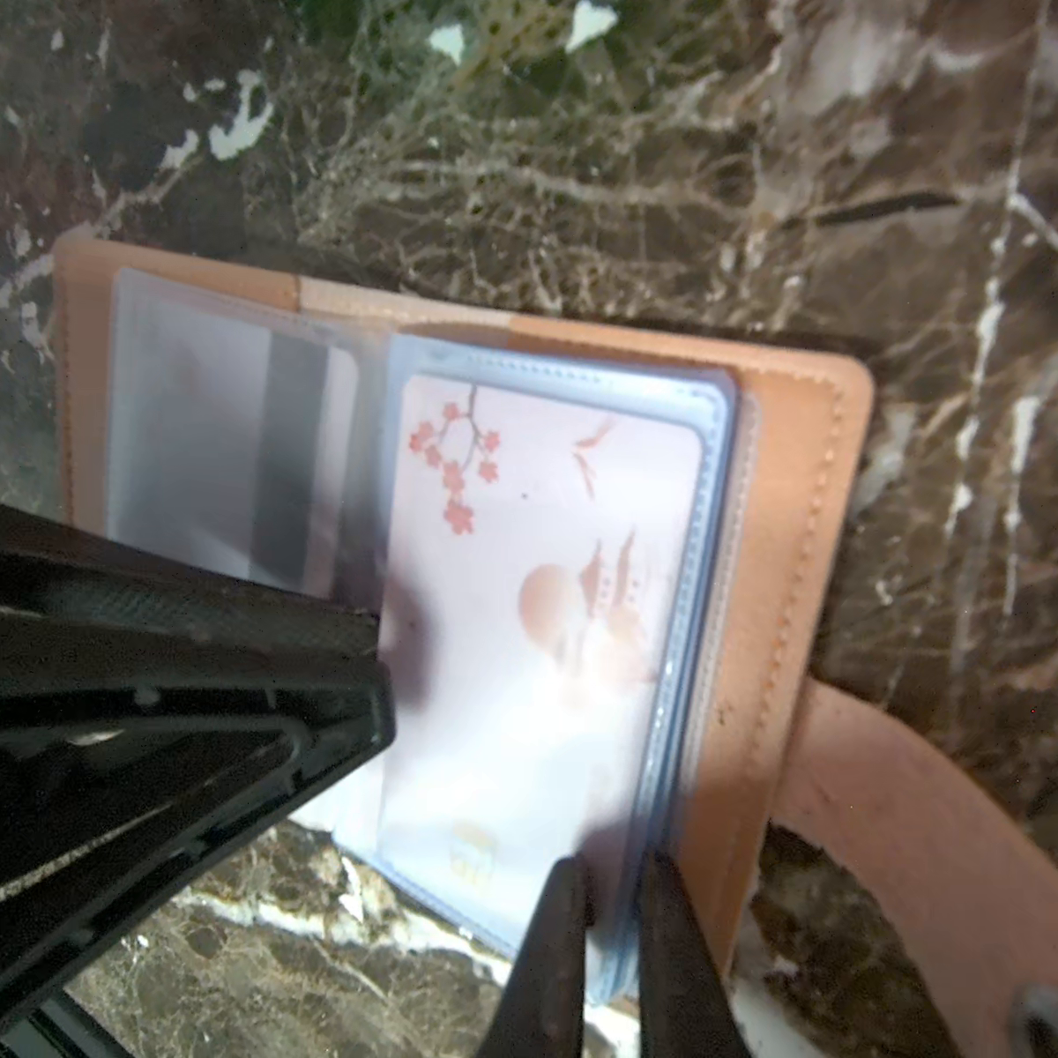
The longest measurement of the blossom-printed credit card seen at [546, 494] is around 3.3 in.
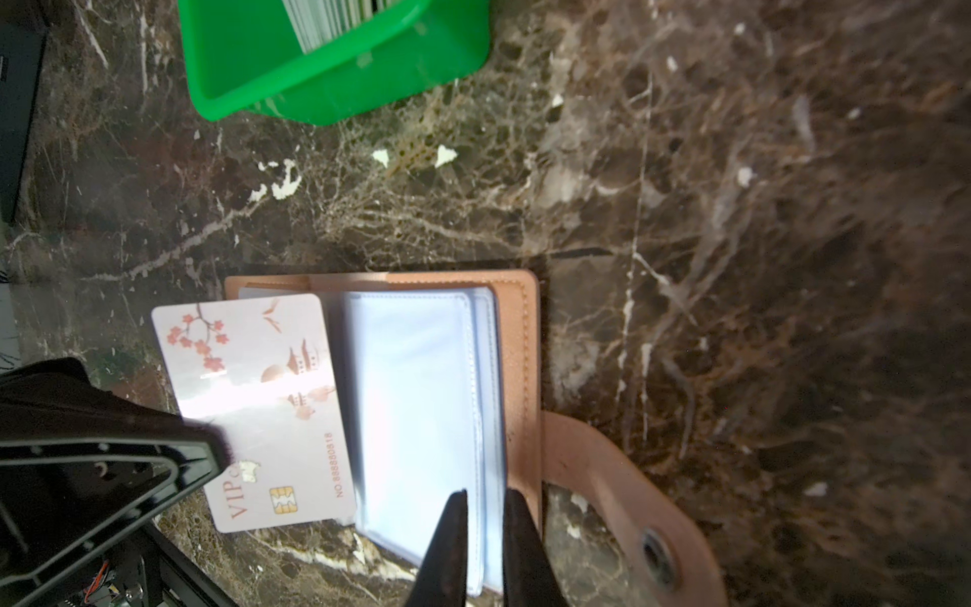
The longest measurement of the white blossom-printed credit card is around 3.4 in.
